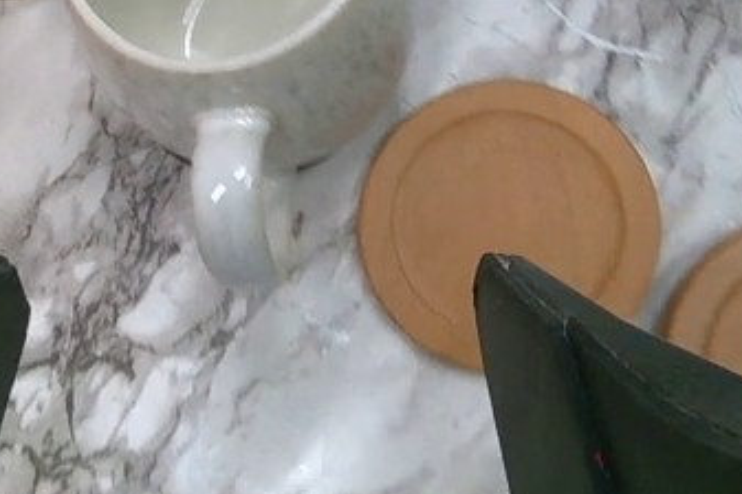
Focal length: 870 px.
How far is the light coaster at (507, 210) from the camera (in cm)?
26.2
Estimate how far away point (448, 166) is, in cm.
26.8
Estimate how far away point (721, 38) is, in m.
0.27
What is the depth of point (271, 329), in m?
0.27
